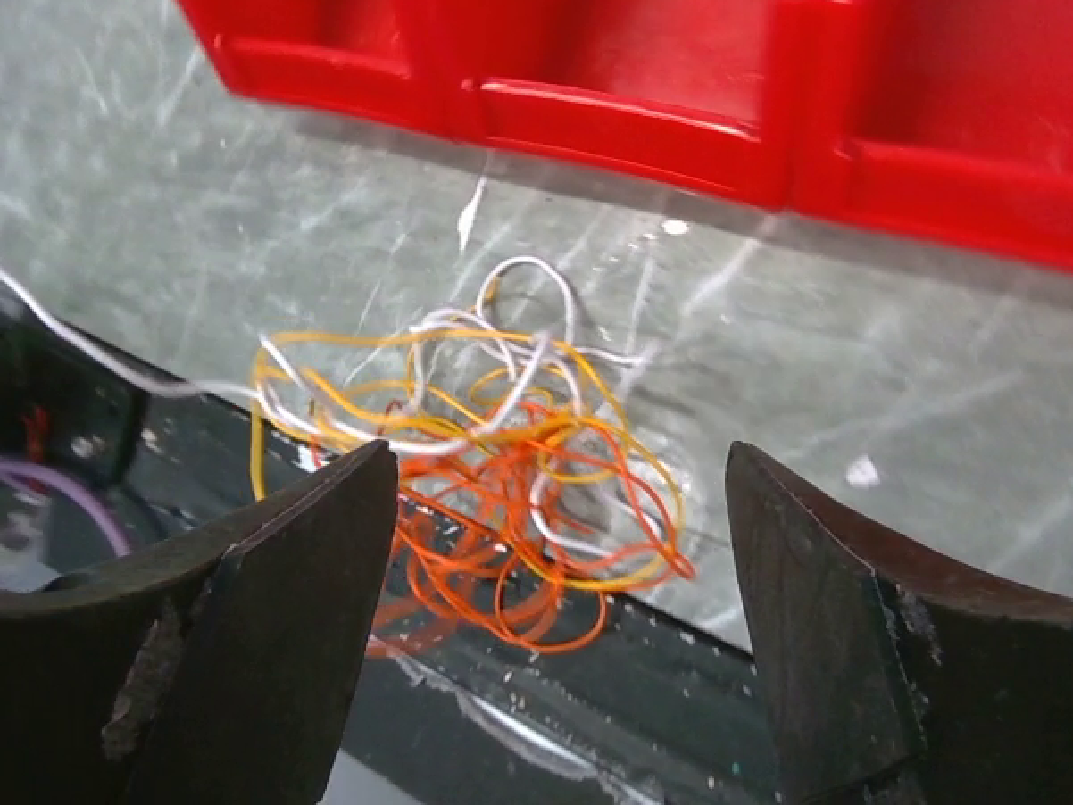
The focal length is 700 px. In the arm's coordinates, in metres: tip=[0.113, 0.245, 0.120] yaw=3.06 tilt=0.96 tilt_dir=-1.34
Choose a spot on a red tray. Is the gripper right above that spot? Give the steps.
Red tray: at (925, 91)
Where the gripper would land: (698, 428)
Offset right in the picture ≈ 0.075 m
Offset up in the picture ≈ 0.109 m
Picture right, in the arm's axes = (cos(yaw), sin(yaw)) = (cos(3.06), sin(3.06)) = (-0.997, 0.082)
Picture up, in the arm's axes = (-sin(yaw), cos(yaw)) = (-0.082, -0.997)
Move = offset right × picture right + offset up × picture up = 0.075 × (-0.997, 0.082) + 0.109 × (-0.082, -0.997) = (-0.084, -0.103) m
New position = tip + move = (0.113, 0.245) + (-0.084, -0.103) = (0.029, 0.142) m
Distance to move = √((-0.084)² + (-0.103)²) = 0.133 m
Lined up (within 0.02 m)? 0.133 ≥ 0.02, so no
